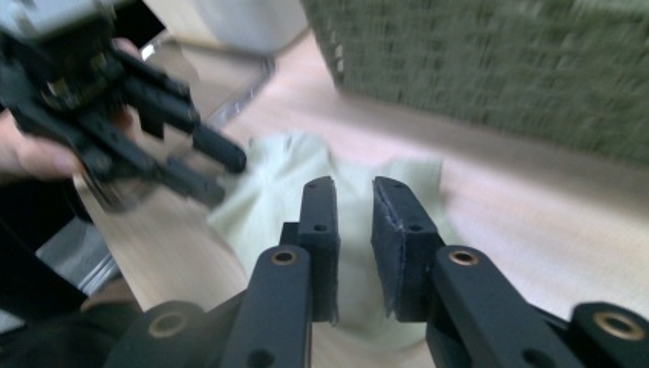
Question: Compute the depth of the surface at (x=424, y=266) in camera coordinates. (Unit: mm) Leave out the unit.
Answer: 72

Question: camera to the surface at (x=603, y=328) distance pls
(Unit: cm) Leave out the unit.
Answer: 5.2

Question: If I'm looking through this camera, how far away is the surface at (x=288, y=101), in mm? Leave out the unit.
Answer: 278

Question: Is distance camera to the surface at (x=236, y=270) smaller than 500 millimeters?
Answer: yes

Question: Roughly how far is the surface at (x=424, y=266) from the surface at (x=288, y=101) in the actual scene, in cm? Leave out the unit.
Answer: 22.9

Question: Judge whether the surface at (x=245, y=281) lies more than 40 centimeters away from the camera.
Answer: no

